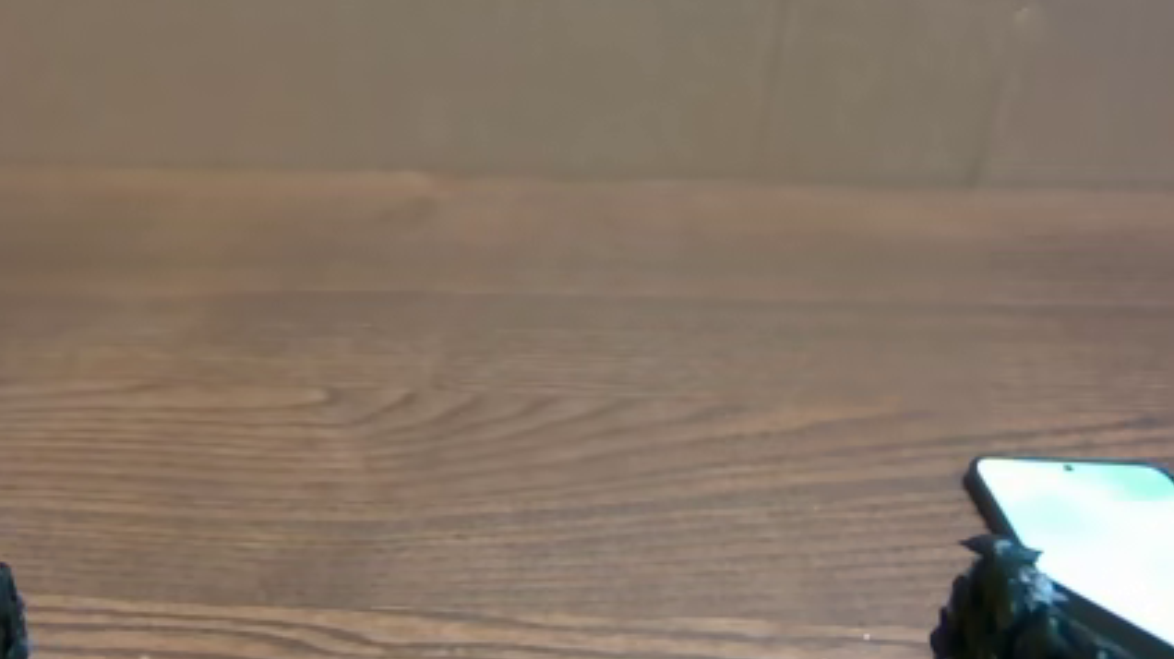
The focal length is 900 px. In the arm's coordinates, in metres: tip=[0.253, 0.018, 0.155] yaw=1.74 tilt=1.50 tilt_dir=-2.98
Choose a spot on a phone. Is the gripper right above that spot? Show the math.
Phone: at (1120, 535)
Spot straight below the gripper: below the image
Gap right in the image ~ 0.233 m
Gap up in the image ~ 0.161 m
Image right, in the arm's axes = (cos(yaw), sin(yaw)) = (cos(1.74), sin(1.74)) = (-0.168, 0.986)
Image up, in the arm's axes = (-sin(yaw), cos(yaw)) = (-0.986, -0.168)
Move = gap right * image right + gap up * image up = 0.233 * (-0.168, 0.986) + 0.161 * (-0.986, -0.168) = (-0.198, 0.203) m
Goal = tip + move = (0.253, 0.018) + (-0.198, 0.203) = (0.055, 0.221) m
Length of the move = sqrt((-0.198)**2 + 0.203**2) = 0.284 m
Lined up (within 0.02 m)? 0.284 >= 0.02, so no
